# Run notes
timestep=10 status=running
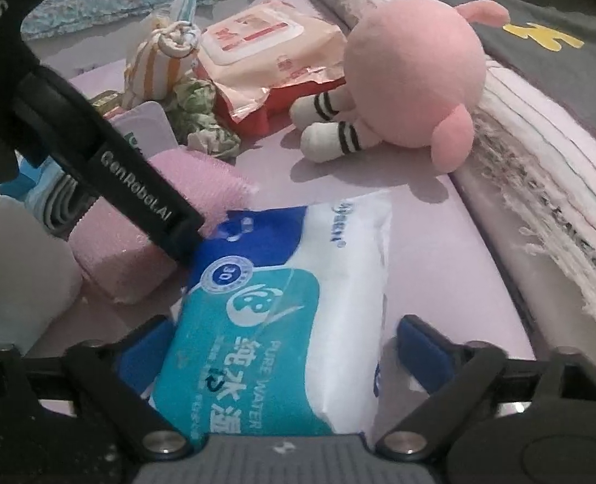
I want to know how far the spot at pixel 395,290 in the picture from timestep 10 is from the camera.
The spot at pixel 395,290 in the picture from timestep 10 appears at a camera distance of 195 mm.
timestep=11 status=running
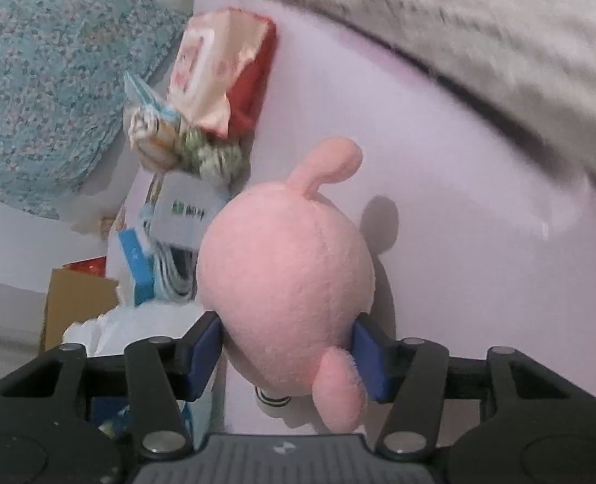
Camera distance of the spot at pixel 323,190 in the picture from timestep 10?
The estimated depth of the spot at pixel 323,190 in the picture from timestep 10 from the camera is 248 mm.
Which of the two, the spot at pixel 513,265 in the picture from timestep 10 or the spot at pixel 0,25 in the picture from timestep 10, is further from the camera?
When the spot at pixel 513,265 in the picture from timestep 10 and the spot at pixel 0,25 in the picture from timestep 10 are compared by camera distance, the farther is the spot at pixel 513,265 in the picture from timestep 10.
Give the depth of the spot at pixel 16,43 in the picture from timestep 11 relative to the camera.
Looking through the camera, the spot at pixel 16,43 in the picture from timestep 11 is about 1256 mm away.
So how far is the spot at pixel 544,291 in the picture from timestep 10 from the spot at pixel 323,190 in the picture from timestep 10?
The spot at pixel 544,291 in the picture from timestep 10 and the spot at pixel 323,190 in the picture from timestep 10 sit about 141 mm from each other.
